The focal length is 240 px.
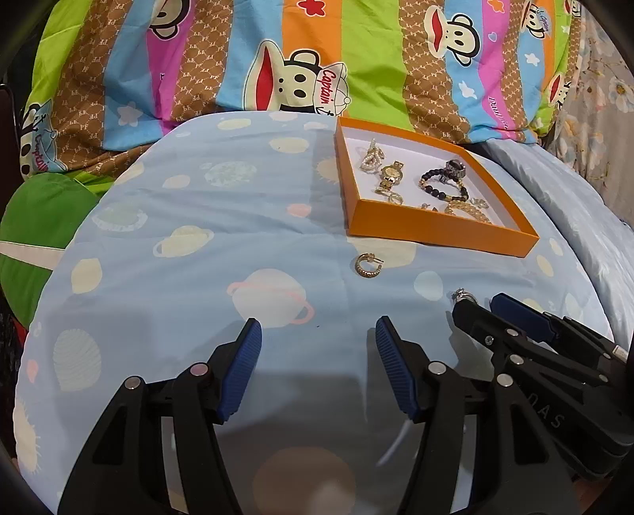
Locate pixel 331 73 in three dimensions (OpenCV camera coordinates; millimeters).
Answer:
(31, -378, 397)

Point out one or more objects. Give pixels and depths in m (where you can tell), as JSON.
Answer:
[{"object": "silver ring", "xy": [460, 294]}, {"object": "orange tray", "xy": [440, 229], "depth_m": 0.173}, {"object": "gold hoop earring", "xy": [368, 265]}, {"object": "striped cartoon-monkey blanket", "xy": [300, 59], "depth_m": 0.368}, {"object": "green cushion", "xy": [35, 221]}]

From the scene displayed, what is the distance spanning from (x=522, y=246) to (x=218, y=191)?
0.299 m

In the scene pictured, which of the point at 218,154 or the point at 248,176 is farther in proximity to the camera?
the point at 218,154

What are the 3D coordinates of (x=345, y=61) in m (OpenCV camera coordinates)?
(0.060, -0.406, 0.385)

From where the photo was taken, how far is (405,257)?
0.173 m

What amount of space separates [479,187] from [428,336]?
257 mm

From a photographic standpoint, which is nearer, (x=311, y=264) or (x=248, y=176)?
(x=311, y=264)

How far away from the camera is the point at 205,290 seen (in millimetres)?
136

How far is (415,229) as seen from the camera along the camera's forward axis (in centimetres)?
17.3

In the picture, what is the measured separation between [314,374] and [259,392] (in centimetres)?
2.9

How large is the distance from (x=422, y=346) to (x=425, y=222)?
9.0 centimetres

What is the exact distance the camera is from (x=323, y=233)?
179mm

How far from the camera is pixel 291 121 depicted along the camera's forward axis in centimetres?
33.5

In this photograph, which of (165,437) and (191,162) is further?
(191,162)

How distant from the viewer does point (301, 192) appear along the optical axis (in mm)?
210

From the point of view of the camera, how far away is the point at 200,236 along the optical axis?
0.535 ft

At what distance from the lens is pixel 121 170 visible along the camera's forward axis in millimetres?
360
